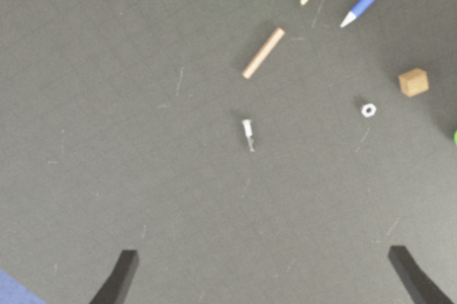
How far apart are the jaw tips and the bolt near [248, 132]? Tell me briefly. Answer: Approximately 23.1 cm.
How far apart are the jaw tips and the nut near [369, 112]? Tell me briefly. Answer: Approximately 27.1 cm.
How far apart are the jaw tips and the driver bit near [263, 52]? Tell me briefly. Answer: Approximately 23.0 cm.
How far apart are the jaw tips and the cube near [413, 82]? Tell me briefly. Answer: Approximately 27.6 cm.
How far apart are the jaw tips and the spot at [174, 198]? Tell me briefly. Answer: Approximately 29.3 cm.
How far apart are the jaw tips and the spot at [193, 12]? Tell me briefly. Answer: Approximately 25.2 cm.
how far sideways is the spot at [380, 243] from the tool tip
Tell me briefly. Answer: 19.8 cm to the right.
